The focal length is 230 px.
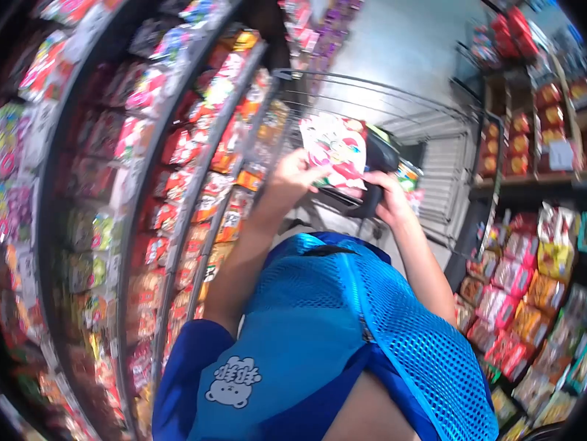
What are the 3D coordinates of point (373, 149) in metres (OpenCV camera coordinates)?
(0.139, -0.122, 0.359)

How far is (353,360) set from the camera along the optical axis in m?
0.169

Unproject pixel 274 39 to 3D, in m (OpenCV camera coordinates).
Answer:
(-0.064, -0.650, 0.611)

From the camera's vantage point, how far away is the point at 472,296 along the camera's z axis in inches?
40.18

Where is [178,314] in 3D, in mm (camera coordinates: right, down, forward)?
(-533, 443, 881)

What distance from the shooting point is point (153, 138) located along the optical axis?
38.2 cm

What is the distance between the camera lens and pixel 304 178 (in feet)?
1.151

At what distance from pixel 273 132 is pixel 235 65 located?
1.883ft

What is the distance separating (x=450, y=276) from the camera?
126.4 cm

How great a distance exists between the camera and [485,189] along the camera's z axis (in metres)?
1.085

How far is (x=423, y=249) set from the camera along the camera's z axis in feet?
1.161

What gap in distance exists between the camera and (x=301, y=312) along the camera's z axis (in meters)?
0.251

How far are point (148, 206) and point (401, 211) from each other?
0.641m

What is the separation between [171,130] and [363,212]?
52.0 cm

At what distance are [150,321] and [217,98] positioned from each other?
0.827 m

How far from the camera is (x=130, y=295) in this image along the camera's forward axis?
54.7 centimetres

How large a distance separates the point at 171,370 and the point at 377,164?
444mm

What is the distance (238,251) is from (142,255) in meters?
0.432
